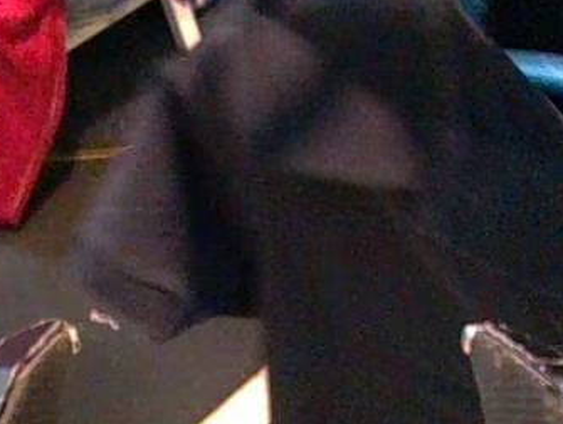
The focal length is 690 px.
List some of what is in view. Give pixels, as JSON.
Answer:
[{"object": "garment", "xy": [387, 243]}]

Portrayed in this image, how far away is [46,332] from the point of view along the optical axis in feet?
0.33

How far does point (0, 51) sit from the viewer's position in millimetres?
1196

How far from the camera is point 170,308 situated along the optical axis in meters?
0.32

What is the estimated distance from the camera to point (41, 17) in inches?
47.24

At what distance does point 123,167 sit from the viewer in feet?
0.99

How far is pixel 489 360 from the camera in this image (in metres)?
0.11

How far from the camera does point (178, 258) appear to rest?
1.004ft

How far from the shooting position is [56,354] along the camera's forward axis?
0.10m
